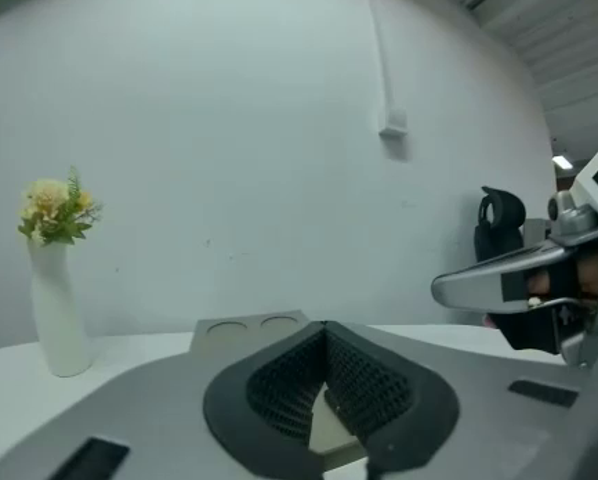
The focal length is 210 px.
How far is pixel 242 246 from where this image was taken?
1.664 ft

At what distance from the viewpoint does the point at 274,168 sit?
0.511 metres

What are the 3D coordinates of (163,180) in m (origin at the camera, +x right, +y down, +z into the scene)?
(-0.333, -0.138, 0.457)

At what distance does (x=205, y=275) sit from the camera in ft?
1.612

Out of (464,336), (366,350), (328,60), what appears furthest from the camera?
(328,60)

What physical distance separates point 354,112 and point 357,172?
0.191m

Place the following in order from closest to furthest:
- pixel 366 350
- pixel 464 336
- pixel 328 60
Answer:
pixel 366 350
pixel 464 336
pixel 328 60

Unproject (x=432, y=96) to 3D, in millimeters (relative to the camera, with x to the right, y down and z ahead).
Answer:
(524, -571, 613)

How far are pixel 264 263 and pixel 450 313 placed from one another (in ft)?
2.407

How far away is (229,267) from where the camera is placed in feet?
1.651

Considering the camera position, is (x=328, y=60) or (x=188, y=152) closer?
(x=188, y=152)

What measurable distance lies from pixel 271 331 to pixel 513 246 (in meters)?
0.938

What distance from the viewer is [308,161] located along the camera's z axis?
52.8 cm

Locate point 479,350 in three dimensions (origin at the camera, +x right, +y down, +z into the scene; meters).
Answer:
(0.366, 0.241, 0.316)

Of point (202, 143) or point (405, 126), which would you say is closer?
point (202, 143)

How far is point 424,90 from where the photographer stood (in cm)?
60.3

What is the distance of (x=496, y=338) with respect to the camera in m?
0.336

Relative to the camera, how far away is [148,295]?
0.463m

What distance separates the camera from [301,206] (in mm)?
532

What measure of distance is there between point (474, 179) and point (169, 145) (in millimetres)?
1091

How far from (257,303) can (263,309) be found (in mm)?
20

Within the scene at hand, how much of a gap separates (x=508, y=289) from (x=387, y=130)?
1.958 feet

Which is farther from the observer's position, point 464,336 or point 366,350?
point 464,336
